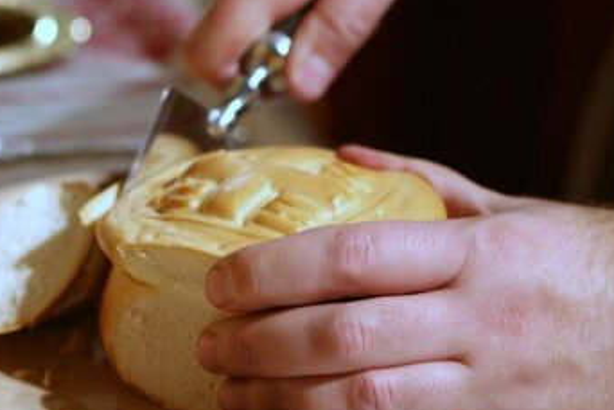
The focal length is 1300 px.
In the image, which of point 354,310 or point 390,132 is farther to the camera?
point 390,132

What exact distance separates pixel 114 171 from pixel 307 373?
1.03 ft

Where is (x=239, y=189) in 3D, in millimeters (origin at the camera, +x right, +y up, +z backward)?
(-37, 8, -718)

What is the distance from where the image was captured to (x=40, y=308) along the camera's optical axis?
0.76 meters

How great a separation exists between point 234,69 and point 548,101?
0.56 m

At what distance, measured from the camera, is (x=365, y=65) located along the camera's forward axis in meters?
1.65

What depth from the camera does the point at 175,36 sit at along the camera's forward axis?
1394 mm

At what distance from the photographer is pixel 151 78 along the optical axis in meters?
1.30

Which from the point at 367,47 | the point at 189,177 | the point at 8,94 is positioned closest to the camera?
the point at 189,177

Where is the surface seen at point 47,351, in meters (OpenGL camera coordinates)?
(-0.16, -0.09, -0.78)

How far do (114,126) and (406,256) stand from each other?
1.98 feet

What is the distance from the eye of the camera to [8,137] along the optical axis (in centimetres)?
116

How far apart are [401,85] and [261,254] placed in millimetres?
1014

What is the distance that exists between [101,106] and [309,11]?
0.29 meters

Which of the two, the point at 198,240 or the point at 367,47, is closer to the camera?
the point at 198,240

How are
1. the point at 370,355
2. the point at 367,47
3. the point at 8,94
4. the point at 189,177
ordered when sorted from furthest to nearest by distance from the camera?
1. the point at 367,47
2. the point at 8,94
3. the point at 189,177
4. the point at 370,355

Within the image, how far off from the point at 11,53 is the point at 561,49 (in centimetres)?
59

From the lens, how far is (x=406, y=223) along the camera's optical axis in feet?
2.13

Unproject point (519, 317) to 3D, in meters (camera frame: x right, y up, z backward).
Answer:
(0.11, -0.06, -0.67)

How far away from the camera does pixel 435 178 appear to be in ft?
2.68

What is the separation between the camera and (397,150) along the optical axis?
1.67 metres

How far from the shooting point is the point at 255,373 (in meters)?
0.65
